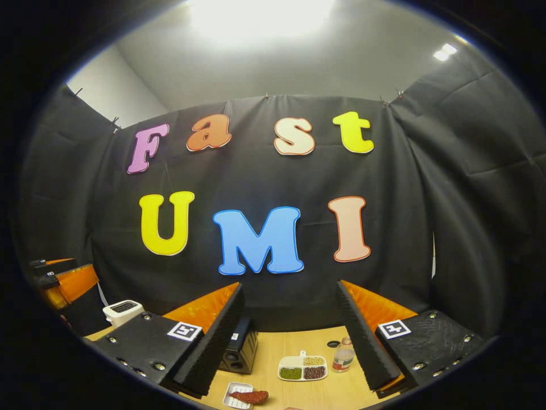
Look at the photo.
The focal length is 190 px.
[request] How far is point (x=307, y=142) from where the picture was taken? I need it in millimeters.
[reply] Its depth is about 763 mm.
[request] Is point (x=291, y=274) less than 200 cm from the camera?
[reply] yes
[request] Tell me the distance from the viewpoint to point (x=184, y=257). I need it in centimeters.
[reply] 67.5 cm, roughly.
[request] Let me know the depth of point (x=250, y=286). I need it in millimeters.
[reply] Depth: 650 mm.
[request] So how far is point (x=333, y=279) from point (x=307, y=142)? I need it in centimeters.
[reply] My estimate is 67.3 cm.
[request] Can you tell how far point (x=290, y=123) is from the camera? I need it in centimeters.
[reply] Roughly 79.1 cm from the viewpoint.
